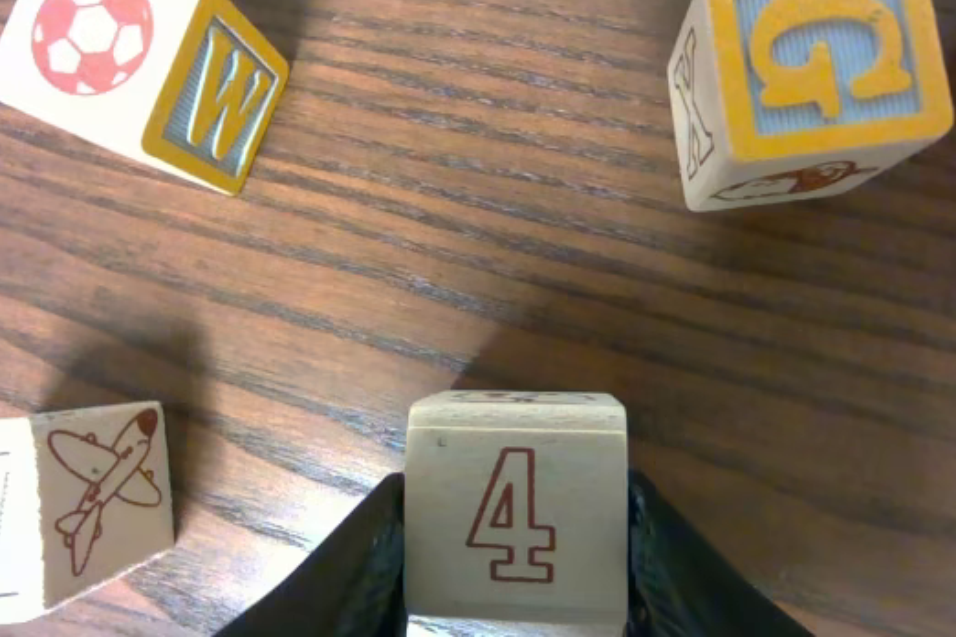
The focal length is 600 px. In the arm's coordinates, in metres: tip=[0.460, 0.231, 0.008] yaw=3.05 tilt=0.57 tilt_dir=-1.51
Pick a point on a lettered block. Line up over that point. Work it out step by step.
Lettered block: at (515, 496)
Going straight down, the gripper lands at: (502, 523)
Gap right in the picture ≈ 0.003 m
Gap up in the picture ≈ 0.006 m
Picture right, in the arm's axes = (cos(yaw), sin(yaw)) = (cos(3.05), sin(3.05)) = (-0.996, 0.091)
Picture up, in the arm's axes = (-sin(yaw), cos(yaw)) = (-0.091, -0.996)
Move = gap right × picture right + gap up × picture up = 0.003 × (-0.996, 0.091) + 0.006 × (-0.091, -0.996) = (-0.004, -0.006) m
Target = tip + move = (0.460, 0.231) + (-0.004, -0.006) = (0.456, 0.225) m
Length of the move = √((-0.004)² + (-0.006)²) = 0.007 m
Lined up before the move (within 0.02 m)? 0.007 < 0.02, so yes
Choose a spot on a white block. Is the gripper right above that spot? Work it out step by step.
White block: at (46, 484)
Going straight down, the gripper lands at: (502, 523)
Gap right in the picture ≈ -0.068 m
Gap up in the picture ≈ 0.007 m
Picture right, in the arm's axes = (cos(yaw), sin(yaw)) = (cos(3.05), sin(3.05)) = (-0.996, 0.091)
Picture up, in the arm's axes = (-sin(yaw), cos(yaw)) = (-0.091, -0.996)
Move = gap right × picture right + gap up × picture up = -0.068 × (-0.996, 0.091) + 0.007 × (-0.091, -0.996) = (0.067, -0.013) m
Target = tip + move = (0.460, 0.231) + (0.067, -0.013) = (0.527, 0.218) m
Length of the move = √(0.067² + (-0.013)²) = 0.068 m
Lined up (within 0.02 m)? 0.068 ≥ 0.02, so no
